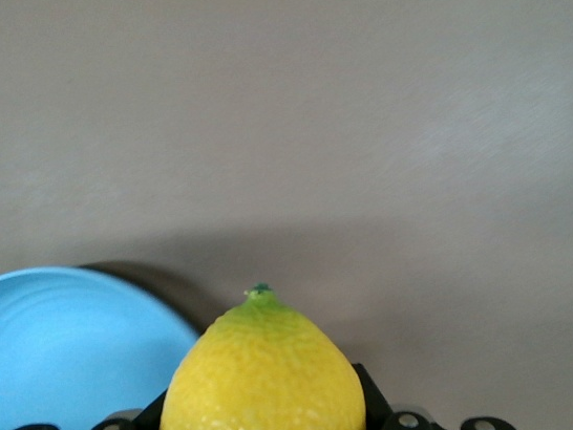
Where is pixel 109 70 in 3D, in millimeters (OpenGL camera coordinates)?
(-96, 79, -227)

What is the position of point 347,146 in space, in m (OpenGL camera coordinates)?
(0.031, 0.035, -0.208)

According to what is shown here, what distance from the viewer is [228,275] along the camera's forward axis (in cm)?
22.2

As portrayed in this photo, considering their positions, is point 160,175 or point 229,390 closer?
point 229,390

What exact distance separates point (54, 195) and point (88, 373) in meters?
0.104

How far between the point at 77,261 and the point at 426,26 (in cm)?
22.7

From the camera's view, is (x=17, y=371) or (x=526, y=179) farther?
(x=17, y=371)

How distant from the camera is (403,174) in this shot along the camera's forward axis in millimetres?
204

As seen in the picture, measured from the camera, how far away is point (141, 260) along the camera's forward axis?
0.755 feet

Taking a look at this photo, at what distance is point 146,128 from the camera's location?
225mm

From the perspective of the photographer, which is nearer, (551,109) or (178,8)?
(551,109)

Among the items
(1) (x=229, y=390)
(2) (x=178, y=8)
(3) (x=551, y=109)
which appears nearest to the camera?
(1) (x=229, y=390)

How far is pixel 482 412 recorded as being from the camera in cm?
20.3

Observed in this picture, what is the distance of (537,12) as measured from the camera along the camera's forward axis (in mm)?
190

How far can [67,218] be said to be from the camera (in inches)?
9.30

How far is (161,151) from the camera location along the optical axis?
0.737 feet

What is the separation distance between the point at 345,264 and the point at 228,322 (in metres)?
0.103

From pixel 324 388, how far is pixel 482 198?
0.139 metres

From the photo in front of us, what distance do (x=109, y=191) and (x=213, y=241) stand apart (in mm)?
66

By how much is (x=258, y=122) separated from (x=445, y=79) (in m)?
0.096

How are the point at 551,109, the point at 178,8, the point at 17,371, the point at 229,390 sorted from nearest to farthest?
the point at 229,390, the point at 551,109, the point at 178,8, the point at 17,371

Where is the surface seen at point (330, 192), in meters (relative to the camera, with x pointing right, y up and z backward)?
(0.023, 0.012, -0.211)

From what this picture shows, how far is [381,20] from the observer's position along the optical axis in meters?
0.202
